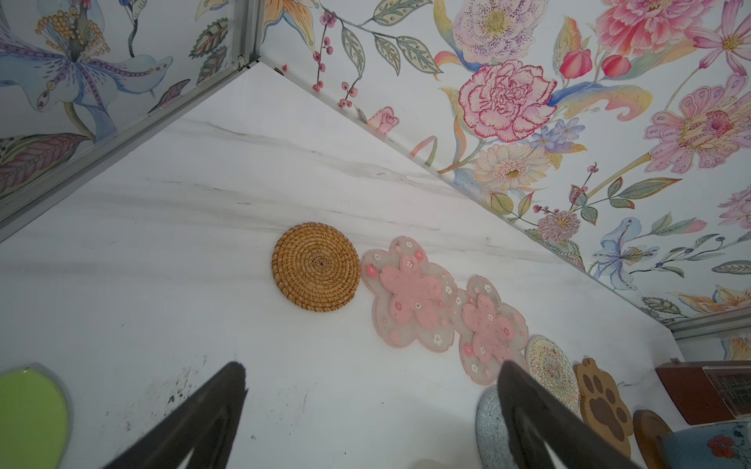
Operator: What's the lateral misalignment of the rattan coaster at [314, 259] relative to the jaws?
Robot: left 65 millimeters
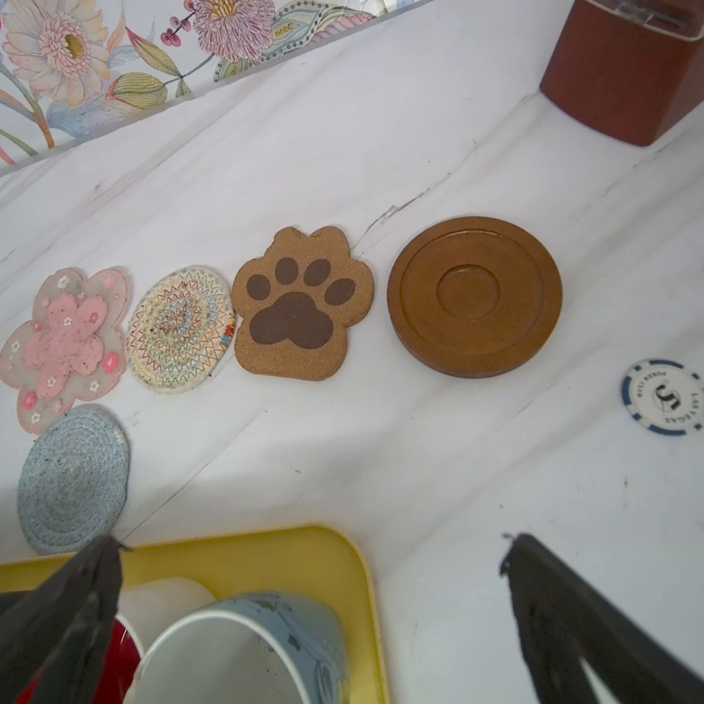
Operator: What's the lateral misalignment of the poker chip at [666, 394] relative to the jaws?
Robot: right 202 millimeters
